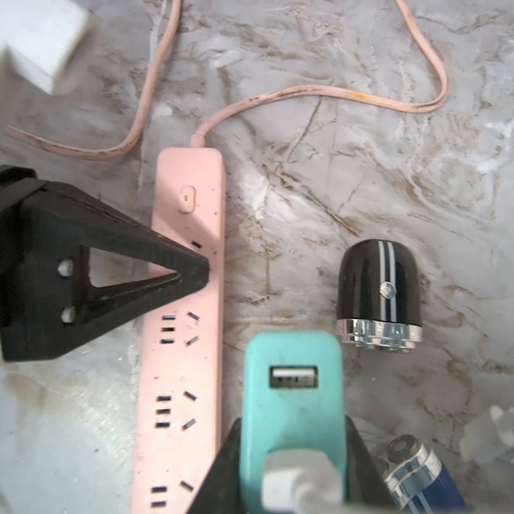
Input: the move from the black cap near (x=378, y=294) to the pink power strip near (x=182, y=367) in camera left/right, up/down, forward/back?
Output: 119 mm to the left, then 38 mm down, then 19 mm back
Input: Assess: is the black cap near (x=378, y=294) too wide for a finger spread of 90 mm? Answer yes or no.
Output: no
